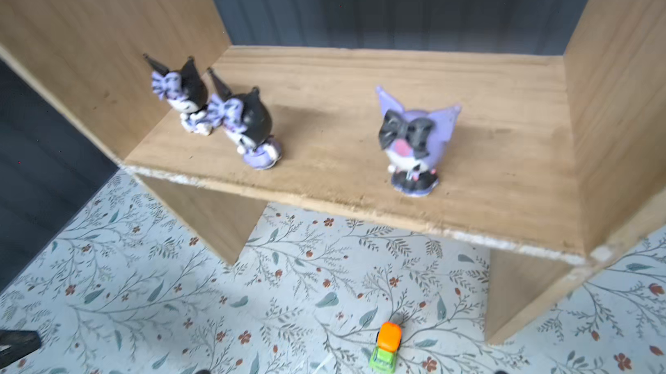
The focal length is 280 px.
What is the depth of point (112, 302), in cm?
43.3
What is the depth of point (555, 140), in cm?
20.2
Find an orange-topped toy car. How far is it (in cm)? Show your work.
Location: (389, 337)
Opposite edges: (380, 371), (395, 324)
Apparent size = √((395 - 380)² + (371 - 324)²) = 49 px
True size ≈ 5.4 cm
Distance = focal length × true size / apparent size = 280 × 5.4 / 49 = 30.9 cm
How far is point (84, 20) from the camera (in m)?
0.216
